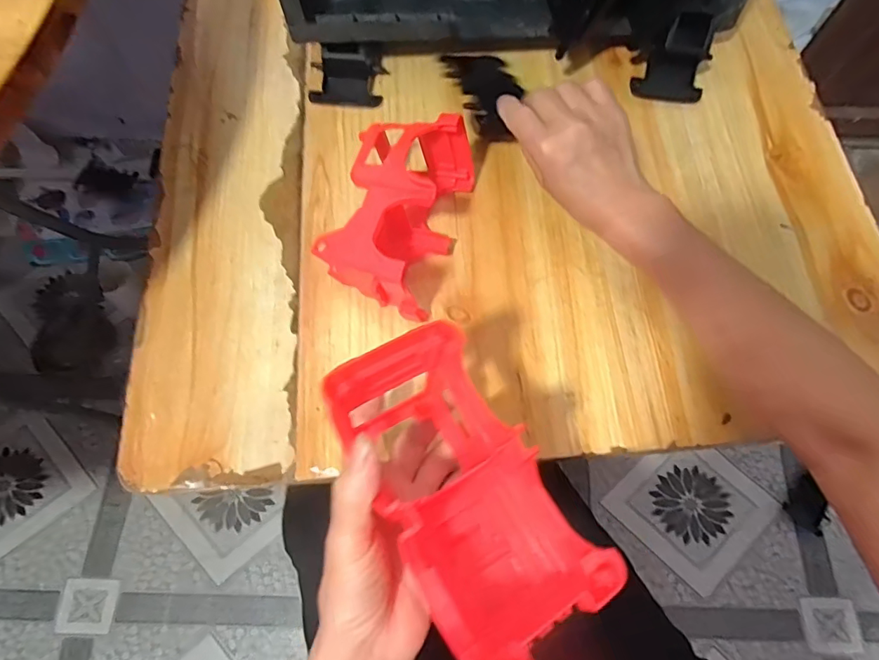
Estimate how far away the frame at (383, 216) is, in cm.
40.6
